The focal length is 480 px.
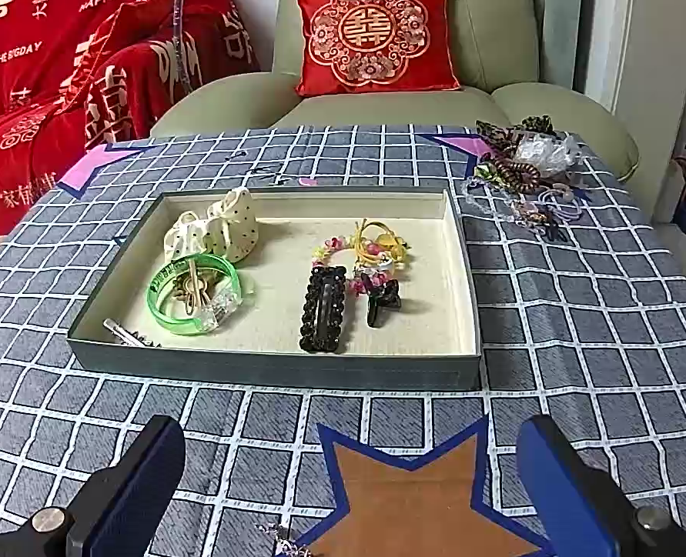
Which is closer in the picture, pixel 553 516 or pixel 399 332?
pixel 553 516

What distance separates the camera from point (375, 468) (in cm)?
26.1

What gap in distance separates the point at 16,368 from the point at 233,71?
1.533 metres

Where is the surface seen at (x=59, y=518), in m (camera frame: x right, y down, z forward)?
(-0.053, 0.044, 0.068)

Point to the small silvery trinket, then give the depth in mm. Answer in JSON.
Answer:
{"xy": [290, 544], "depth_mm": 225}

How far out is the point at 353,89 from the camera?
1.109m

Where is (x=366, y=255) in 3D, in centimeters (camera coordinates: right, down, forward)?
(2.0, -1.9, 39.3)

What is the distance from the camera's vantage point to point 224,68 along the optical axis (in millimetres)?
1537

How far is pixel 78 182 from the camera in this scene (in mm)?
586

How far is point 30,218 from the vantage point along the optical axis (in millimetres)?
512

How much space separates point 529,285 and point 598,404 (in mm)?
124

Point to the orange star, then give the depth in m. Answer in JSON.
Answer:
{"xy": [423, 525], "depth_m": 0.231}

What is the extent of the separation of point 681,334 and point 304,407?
315mm

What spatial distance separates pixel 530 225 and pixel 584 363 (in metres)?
0.182

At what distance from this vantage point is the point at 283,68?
1.319 meters

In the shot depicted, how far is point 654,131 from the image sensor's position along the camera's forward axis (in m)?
1.152

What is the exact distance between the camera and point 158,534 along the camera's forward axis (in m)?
0.227

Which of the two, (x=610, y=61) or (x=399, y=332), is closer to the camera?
(x=399, y=332)
